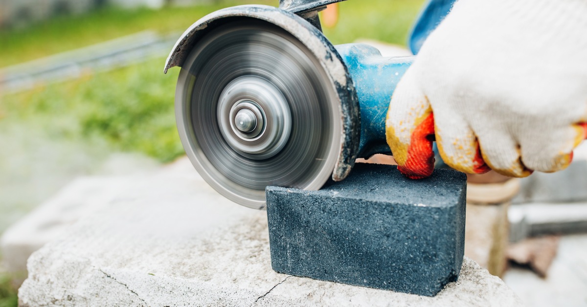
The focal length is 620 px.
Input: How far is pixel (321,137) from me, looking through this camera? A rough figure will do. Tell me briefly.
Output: The camera sees pixel (321,137) at a depth of 15 inches.
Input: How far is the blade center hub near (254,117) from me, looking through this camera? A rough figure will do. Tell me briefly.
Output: The camera sees the blade center hub near (254,117) at a depth of 15 inches.
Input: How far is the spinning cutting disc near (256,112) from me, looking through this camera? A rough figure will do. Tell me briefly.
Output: The camera sees the spinning cutting disc near (256,112) at a depth of 15 inches.
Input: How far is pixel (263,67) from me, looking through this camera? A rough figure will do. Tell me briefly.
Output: The camera sees pixel (263,67) at a depth of 15 inches.
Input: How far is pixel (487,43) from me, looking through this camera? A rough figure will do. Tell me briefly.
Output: The camera sees pixel (487,43) at a depth of 13 inches.
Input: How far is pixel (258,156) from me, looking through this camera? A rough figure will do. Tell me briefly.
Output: The camera sees pixel (258,156) at a depth of 16 inches.
